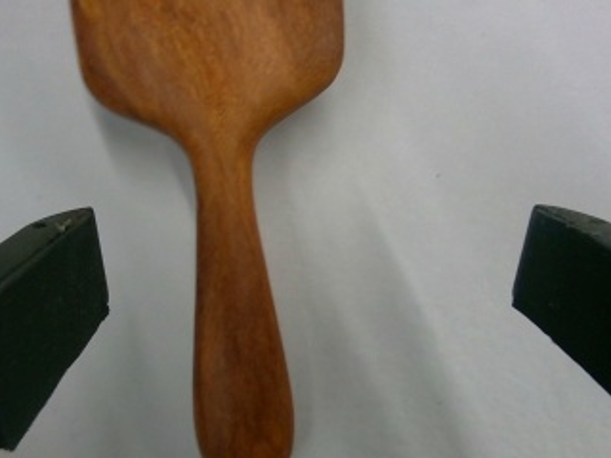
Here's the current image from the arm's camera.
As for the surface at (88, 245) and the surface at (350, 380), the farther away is the surface at (350, 380).
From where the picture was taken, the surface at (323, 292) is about 14.6 centimeters away.
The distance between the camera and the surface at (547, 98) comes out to 16.4 centimeters.
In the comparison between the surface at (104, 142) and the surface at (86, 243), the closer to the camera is the surface at (86, 243).
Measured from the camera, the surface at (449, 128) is 16.0 centimeters away.
